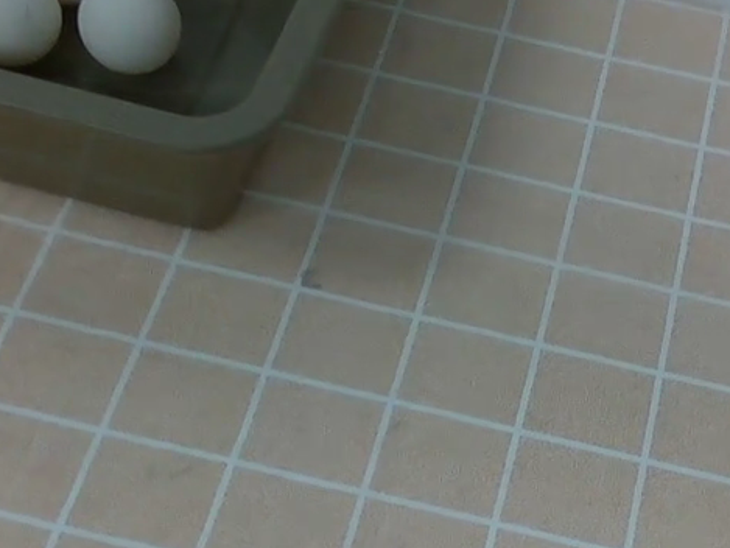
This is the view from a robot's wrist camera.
<question>Compute the depth of pixel x=649, y=168 in camera coordinates.
A: 98.8 centimetres
B: 58.5 centimetres</question>
<answer>B</answer>
<question>Where along the depth axis is pixel x=226, y=117, counting from the camera?
A: 47.4 centimetres
B: 89.2 centimetres
C: 25.2 centimetres
D: 167.6 centimetres</question>
<answer>A</answer>
<question>depth from camera for pixel x=623, y=391
A: 52.0 centimetres
B: 25.9 centimetres
C: 104.4 centimetres</question>
<answer>A</answer>
<question>If I'm looking through this camera, how far away is pixel x=64, y=201?
A: 29.6 centimetres
B: 56.7 centimetres</question>
<answer>B</answer>
<question>How far is pixel x=447, y=101 from me, looking through this camera?
A: 538.2 centimetres
B: 259.7 centimetres
C: 60.5 centimetres
D: 125.3 centimetres</question>
<answer>C</answer>
<question>Looking at this photo, what's the depth of pixel x=584, y=75?
A: 61.6 centimetres
B: 40.5 centimetres</question>
<answer>A</answer>
